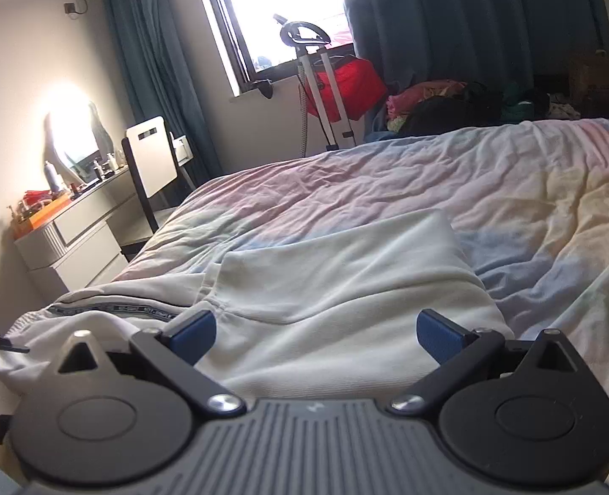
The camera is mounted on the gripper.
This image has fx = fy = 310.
how much farther the surface at (x=467, y=107) is than the white garment @ (x=332, y=280) = 0.663 meters
depth at the bed @ (x=522, y=196) = 0.375 meters
farther target (the surface at (x=66, y=301), the surface at (x=106, y=97)) = The surface at (x=106, y=97)
measured depth of the surface at (x=249, y=34) = 1.665 meters
the surface at (x=257, y=37) distance from viewpoint = 1.665 meters
measured depth of the surface at (x=253, y=216) = 0.583 meters
the surface at (x=426, y=9) depth value = 1.174 meters
Euclidean distance the white garment @ (x=332, y=280) to the bed @ (x=522, y=196) = 0.317 meters
